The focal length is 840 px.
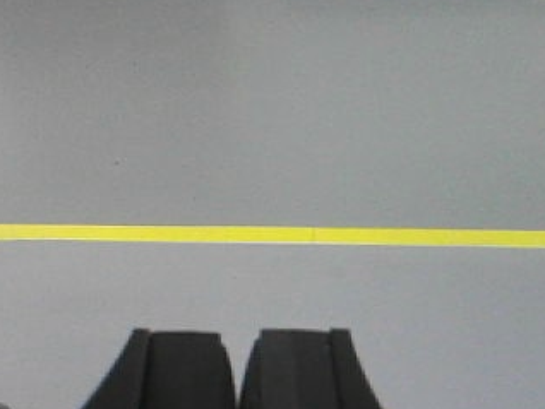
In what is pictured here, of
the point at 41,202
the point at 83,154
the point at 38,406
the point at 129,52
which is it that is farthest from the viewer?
the point at 129,52

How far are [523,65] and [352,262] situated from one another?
3.123 ft

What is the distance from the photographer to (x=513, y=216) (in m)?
1.677

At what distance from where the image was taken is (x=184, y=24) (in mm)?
2549

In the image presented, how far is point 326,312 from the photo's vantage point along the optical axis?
146.0 cm

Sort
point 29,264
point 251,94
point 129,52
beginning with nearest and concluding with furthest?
point 29,264 → point 251,94 → point 129,52

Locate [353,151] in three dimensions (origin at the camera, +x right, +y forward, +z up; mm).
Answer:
(182, 1899, 119)

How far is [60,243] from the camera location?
5.409 ft

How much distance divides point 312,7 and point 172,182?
103.8cm

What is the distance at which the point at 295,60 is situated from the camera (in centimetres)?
230.3

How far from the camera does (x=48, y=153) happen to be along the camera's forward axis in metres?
1.943

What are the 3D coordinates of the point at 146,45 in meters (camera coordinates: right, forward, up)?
(-0.366, 2.437, 0.463)

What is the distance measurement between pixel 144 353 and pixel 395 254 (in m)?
1.487

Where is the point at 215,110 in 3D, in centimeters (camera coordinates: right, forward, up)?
(-14.2, 209.1, 23.4)

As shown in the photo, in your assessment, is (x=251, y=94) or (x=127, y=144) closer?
(x=127, y=144)

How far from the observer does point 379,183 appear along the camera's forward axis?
5.865 feet

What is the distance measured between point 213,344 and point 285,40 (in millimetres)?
2353

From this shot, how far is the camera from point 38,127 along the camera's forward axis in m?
2.050

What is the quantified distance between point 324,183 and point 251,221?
202mm

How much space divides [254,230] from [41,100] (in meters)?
0.824

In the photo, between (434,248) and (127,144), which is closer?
(434,248)

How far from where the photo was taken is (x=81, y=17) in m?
2.643
